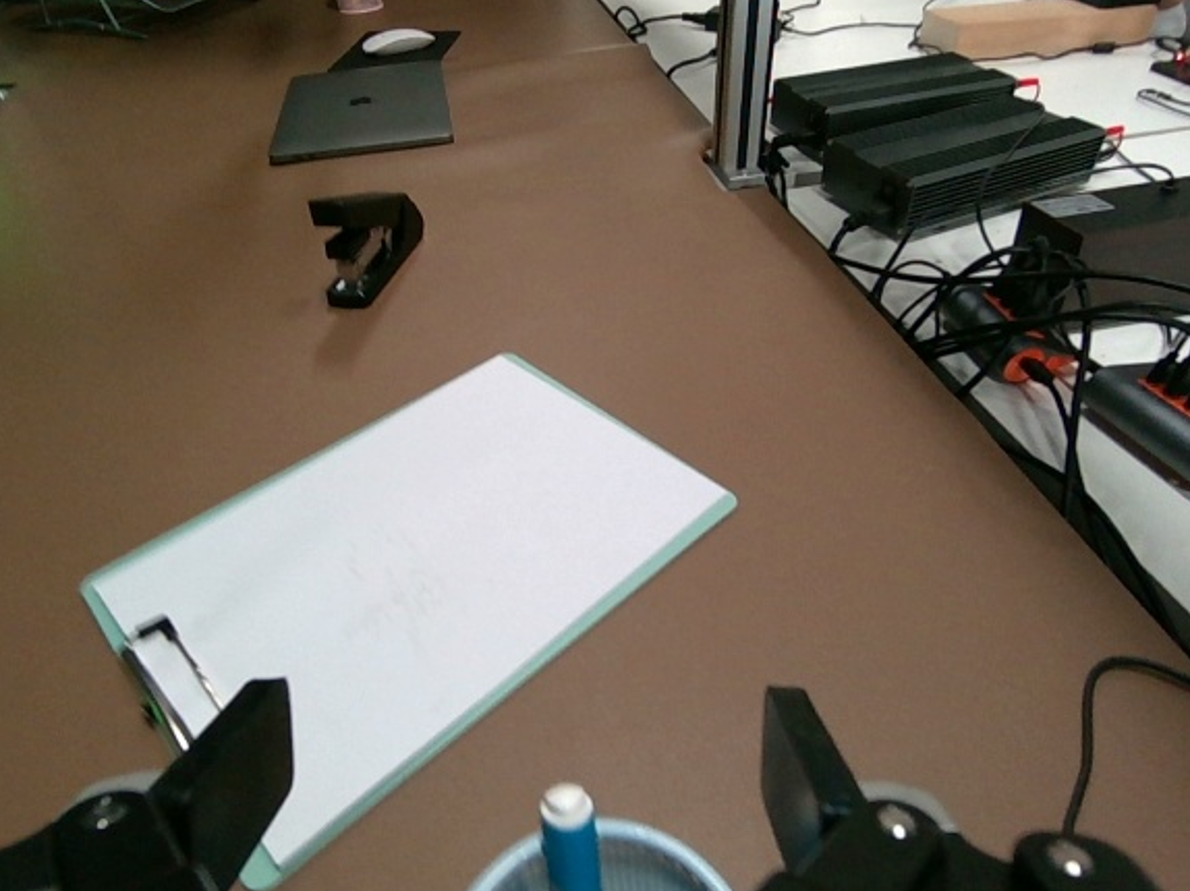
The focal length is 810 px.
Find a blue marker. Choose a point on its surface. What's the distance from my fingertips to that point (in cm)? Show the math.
Where the fingertips would meet: pixel (534, 704), depth ≈ 16.4 cm
Blue marker: pixel (569, 844), depth ≈ 22.3 cm
Forward = object depth - fingertip depth = 22.3 - 16.4 = 5.9 cm
Right of the fingertips ≈ 0.6 cm
Down from the fingertips ≈ 6.1 cm
Straight-line distance = √(forward² + right² + down²) = √(5.9² + 0.6² + 6.1²) = 8.5 cm
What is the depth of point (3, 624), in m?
0.426
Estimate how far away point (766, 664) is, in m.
0.391
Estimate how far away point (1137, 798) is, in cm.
33.3
